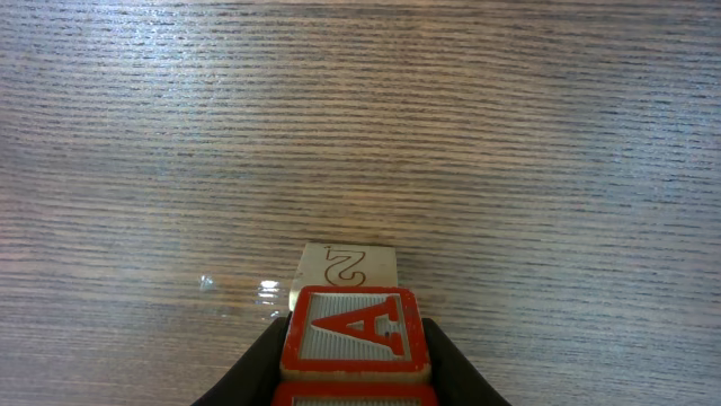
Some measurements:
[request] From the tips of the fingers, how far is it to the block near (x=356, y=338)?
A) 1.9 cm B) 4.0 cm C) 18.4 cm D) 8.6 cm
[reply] A
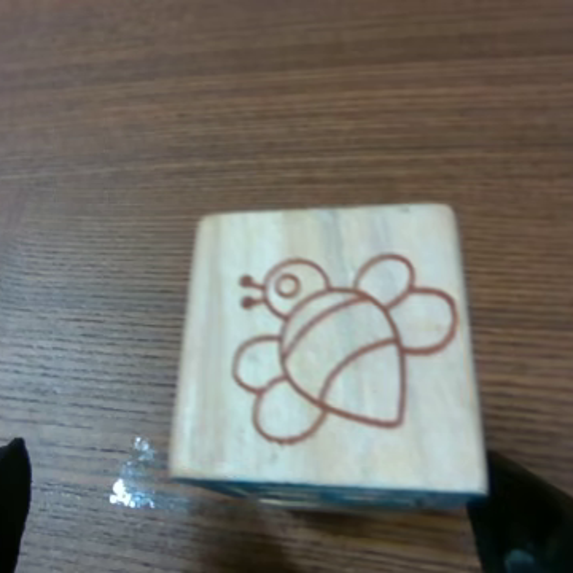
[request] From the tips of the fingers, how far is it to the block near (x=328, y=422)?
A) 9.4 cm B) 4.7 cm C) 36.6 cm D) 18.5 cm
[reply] B
